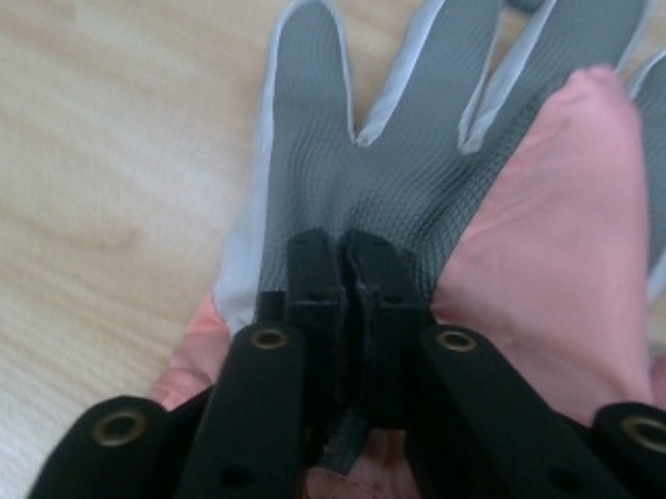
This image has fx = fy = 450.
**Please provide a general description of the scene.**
A glove with a textured grey palm, pale edging and pink fabric lies on a light surface with a wood-grain appearance. The black jaws of a gripper extend over the glove from the bottom of the view.

**what depth is the spot at column 15, row 38 at
Tell me briefly.**
Roughly 5.9 inches from the viewpoint.

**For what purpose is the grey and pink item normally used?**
Covering and protecting the hand.

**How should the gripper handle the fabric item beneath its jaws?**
It should pinch a fold of the fabric firmly and lift it slowly so that the material does not slip.

